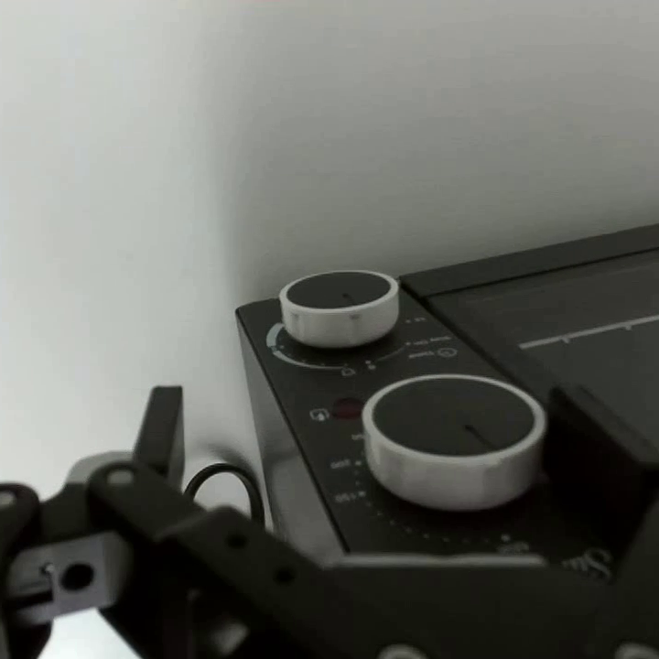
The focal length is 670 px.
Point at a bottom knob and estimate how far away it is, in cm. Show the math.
Position in the image: (340, 321)
Endpoints: (280, 309), (399, 309)
Span in pixels = 399 − 280 = 119 px
Actual span ≈ 4.1 cm
Distance from the camera = focal length × actual span / span in pixels = 670 × 4.1 / 119 = 23.1 cm
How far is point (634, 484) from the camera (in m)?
0.126
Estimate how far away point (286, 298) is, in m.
0.239
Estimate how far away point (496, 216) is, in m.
0.319
